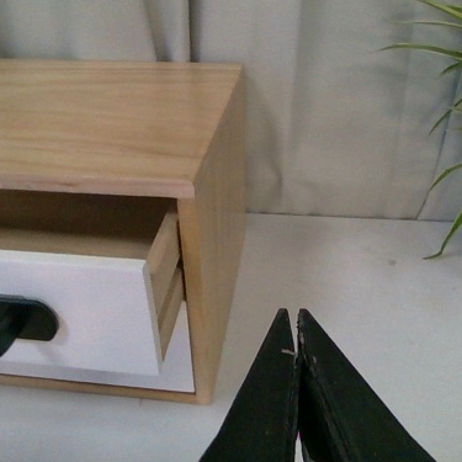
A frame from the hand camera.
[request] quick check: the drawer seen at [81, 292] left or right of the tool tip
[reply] The drawer seen at [81, 292]? left.
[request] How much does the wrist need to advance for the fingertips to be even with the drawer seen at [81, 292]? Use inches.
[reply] Still 4.7 inches.
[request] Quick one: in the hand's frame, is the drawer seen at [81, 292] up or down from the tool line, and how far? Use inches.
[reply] Move 3.7 inches down.
